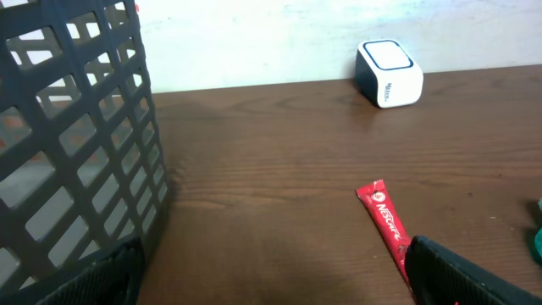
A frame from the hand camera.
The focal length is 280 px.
Give me the depth of the small white-and-grey scanner. Roughly is fine. -> 46 cm
Along the line the hand is pointing, how far ahead of the fingertips does the red sachet lie? Roughly is fine. -> 19 cm
The red sachet - right of the hand or not? -> yes
Please say if the small white-and-grey scanner is on the left or right of the tool. -> right
